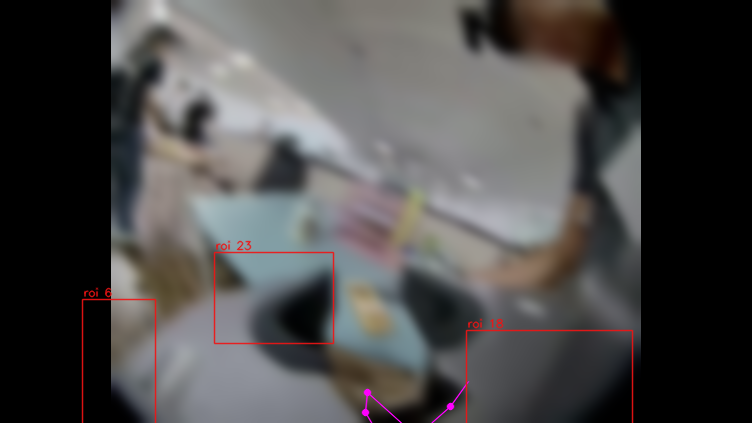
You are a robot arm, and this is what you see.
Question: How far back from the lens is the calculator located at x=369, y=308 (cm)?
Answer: 30.8

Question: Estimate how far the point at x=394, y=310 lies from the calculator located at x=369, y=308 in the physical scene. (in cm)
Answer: 8.3

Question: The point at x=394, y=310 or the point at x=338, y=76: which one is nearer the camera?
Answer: point at x=394, y=310

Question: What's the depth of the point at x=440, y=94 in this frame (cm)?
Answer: 229.1

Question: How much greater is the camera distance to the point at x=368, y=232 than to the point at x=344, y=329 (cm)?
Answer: 34.7

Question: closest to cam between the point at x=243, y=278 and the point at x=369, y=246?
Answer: point at x=243, y=278

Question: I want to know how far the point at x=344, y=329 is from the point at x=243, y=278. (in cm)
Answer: 24.9

